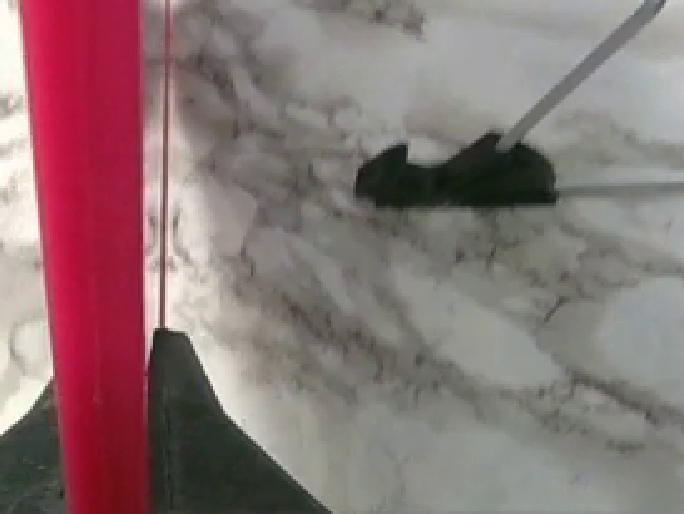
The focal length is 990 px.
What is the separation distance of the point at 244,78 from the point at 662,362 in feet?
0.720

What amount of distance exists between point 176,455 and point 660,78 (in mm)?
342

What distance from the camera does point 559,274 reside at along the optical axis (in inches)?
14.75

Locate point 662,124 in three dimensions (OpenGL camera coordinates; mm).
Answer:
(117, 50, -387)

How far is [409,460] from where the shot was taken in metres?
0.363

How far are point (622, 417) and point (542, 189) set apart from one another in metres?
0.086

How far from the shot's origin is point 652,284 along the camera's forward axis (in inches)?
14.32

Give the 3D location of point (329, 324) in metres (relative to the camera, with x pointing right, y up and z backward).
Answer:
(-0.006, -0.026, -0.393)

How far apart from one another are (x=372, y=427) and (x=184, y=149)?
16.2 centimetres

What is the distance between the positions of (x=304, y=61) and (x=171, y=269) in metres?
0.114

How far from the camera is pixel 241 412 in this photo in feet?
1.276

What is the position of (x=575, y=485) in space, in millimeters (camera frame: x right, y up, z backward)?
(75, -75, -344)

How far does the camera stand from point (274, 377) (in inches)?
15.39

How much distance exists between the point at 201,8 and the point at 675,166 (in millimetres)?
236

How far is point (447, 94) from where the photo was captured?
1.381 ft

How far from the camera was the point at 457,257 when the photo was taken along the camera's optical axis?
0.389m

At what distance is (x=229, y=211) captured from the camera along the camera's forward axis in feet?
1.412

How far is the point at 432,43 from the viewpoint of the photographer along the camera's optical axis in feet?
1.423
